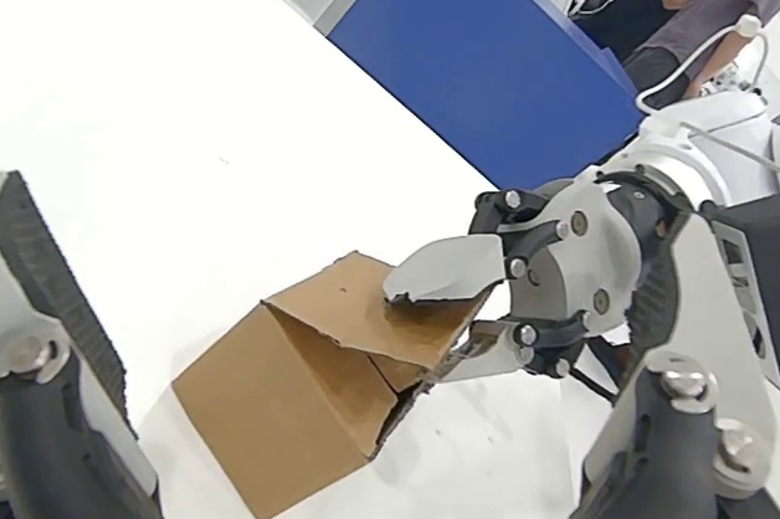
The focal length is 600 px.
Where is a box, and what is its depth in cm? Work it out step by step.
Pixel: (304, 388)
Opposite edges: (270, 297), (389, 432)
Span in pixels = √((389 − 270)² + (432 − 297)²) = 180 px
Actual span ≈ 7.7 cm
Distance from the camera = focal length × actual span ÷ span in pixels = 600 × 7.7 ÷ 180 = 25.7 cm
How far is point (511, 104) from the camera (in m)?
1.221
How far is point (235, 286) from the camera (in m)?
0.359
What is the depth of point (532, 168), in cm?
129.8
